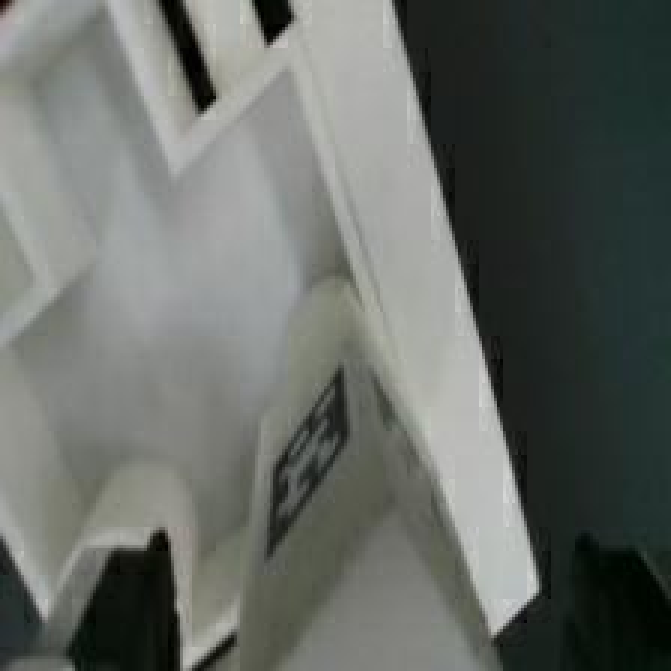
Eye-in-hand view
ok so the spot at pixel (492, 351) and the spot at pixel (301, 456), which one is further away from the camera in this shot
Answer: The spot at pixel (492, 351).
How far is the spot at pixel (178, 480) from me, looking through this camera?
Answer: 6.0 inches.
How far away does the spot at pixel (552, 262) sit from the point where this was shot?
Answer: 6.1 inches.
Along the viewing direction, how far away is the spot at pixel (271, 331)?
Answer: 5.8 inches.
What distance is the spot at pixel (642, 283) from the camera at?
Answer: 6.3 inches.
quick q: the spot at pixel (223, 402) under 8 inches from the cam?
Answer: Yes.
